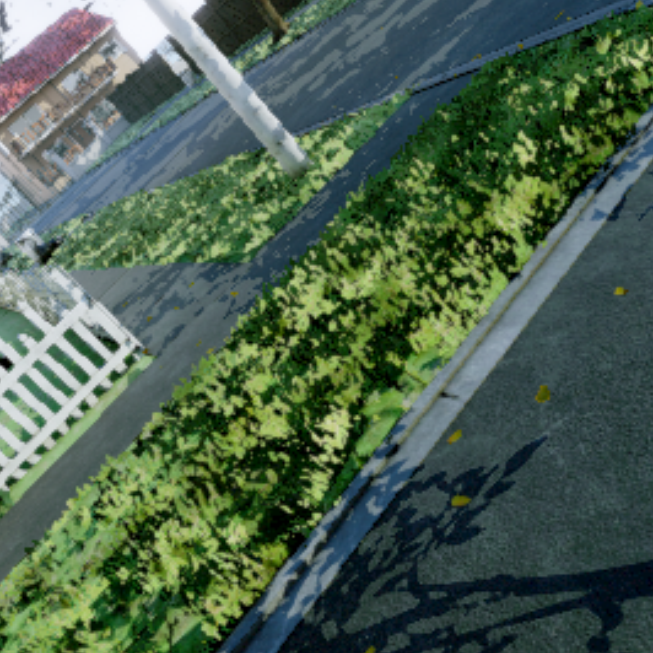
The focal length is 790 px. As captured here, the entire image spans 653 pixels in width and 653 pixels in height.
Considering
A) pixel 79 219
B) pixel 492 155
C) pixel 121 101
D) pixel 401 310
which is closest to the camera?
pixel 401 310

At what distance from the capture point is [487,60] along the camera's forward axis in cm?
757

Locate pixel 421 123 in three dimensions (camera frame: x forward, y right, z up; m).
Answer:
(7.36, 0.88, 1.92)

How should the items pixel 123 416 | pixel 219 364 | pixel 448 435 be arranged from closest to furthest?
pixel 448 435 → pixel 219 364 → pixel 123 416

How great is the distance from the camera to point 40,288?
32.2 feet

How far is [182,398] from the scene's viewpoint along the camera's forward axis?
19.7ft

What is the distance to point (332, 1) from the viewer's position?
869 inches

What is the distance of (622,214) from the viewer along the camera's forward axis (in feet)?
12.8

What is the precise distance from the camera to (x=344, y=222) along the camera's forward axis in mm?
6382

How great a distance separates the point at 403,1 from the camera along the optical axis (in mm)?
13951

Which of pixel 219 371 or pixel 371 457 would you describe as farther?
pixel 219 371

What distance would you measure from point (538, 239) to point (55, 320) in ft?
30.2

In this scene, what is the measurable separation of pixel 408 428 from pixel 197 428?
6.92ft

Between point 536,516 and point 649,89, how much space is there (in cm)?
301

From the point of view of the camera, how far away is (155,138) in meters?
30.8

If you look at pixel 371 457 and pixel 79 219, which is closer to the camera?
pixel 371 457

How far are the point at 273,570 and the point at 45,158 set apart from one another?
2451 inches

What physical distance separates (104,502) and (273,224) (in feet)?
12.0

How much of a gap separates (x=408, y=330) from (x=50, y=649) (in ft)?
8.82

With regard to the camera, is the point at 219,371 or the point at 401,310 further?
the point at 219,371

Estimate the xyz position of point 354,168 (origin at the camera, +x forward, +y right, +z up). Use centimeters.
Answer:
(773, 27, 158)

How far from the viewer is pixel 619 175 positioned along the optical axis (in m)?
4.19

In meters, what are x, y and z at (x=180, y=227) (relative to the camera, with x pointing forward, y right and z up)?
(11.46, -2.16, 1.48)
